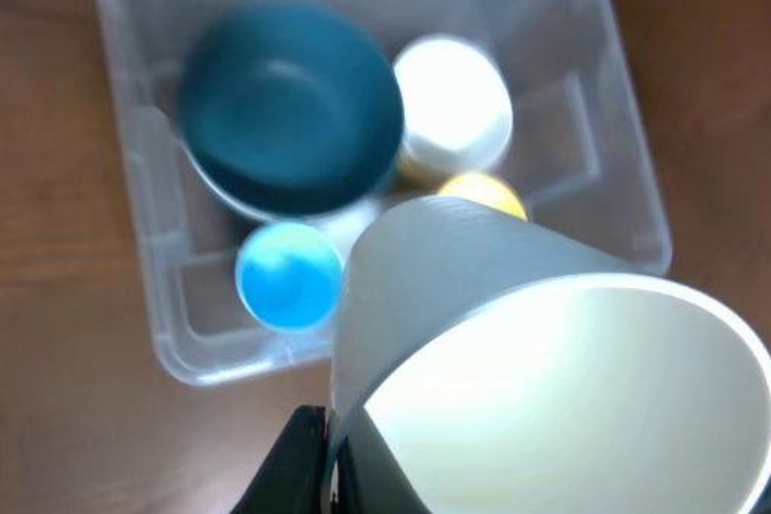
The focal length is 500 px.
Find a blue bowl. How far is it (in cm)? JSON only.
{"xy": [290, 93], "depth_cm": 41.7}
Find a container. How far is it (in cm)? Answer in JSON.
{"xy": [576, 167], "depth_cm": 44.3}
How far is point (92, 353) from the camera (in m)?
0.39
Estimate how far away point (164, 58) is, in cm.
43.3
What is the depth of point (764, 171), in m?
0.61
